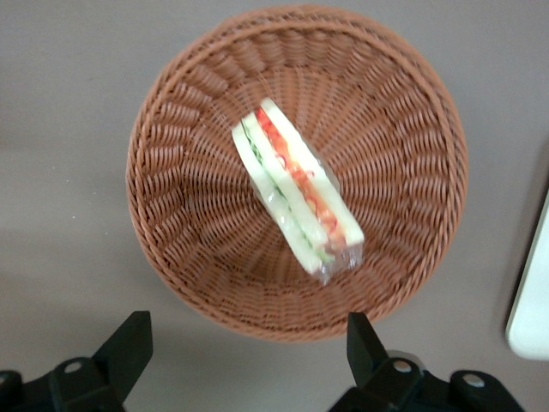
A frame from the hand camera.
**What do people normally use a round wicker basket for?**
Holding or serving food and small items.

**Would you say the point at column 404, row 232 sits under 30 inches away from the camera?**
Yes.

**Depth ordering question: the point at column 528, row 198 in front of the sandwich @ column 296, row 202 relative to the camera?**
No.

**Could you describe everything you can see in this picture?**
A wrapped sandwich with white bread and red and green filling lies in a round, reddish-brown woven basket on a plain grey surface. Two black gripper fingers reach in from the bottom edge. Part of a smooth white object with a rounded corner shows at the right edge.

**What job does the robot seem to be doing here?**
It seems to be either picking the wrapped food out of the woven container or placing it there.

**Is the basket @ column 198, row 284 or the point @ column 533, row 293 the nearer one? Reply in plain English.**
Comparing the basket @ column 198, row 284 with the point @ column 533, row 293, the nearer to the camera is the basket.

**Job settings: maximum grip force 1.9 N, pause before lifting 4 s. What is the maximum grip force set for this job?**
The maximum grip force is set to 1.9 N.

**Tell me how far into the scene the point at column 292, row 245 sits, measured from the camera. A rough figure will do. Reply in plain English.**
The depth of the point at column 292, row 245 is 9 inches.

